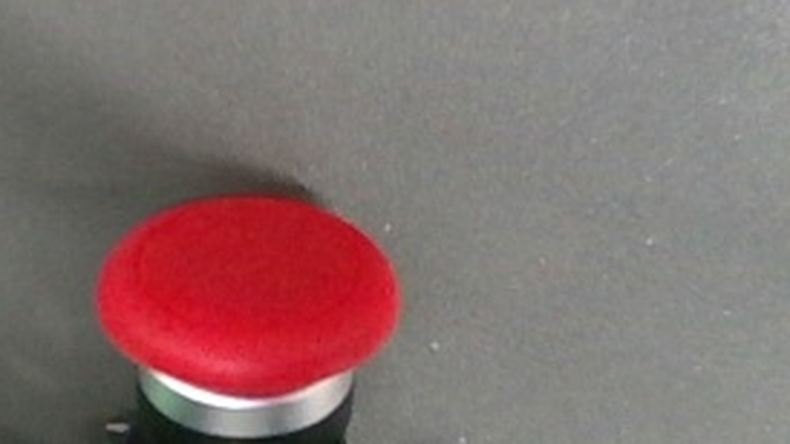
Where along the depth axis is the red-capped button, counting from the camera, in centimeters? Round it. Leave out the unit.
14
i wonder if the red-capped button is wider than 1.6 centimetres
Yep.
